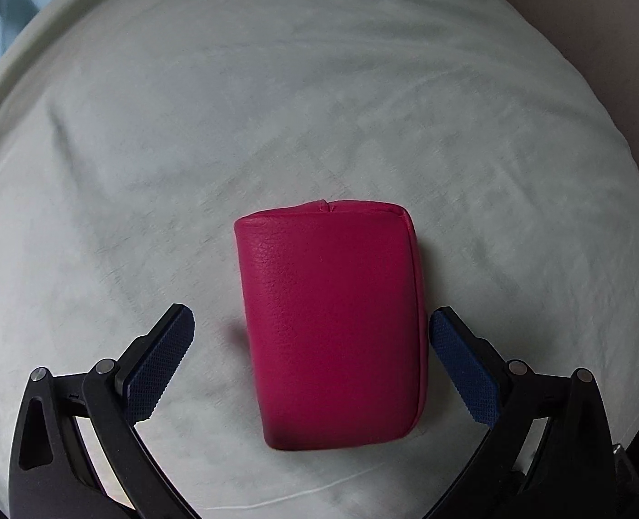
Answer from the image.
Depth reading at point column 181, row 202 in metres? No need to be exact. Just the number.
0.12
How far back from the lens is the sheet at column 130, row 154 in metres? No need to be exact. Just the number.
0.12
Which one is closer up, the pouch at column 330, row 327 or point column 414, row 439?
pouch at column 330, row 327
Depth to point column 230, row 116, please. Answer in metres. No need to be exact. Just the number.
0.13
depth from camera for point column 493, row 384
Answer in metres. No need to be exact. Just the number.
0.06
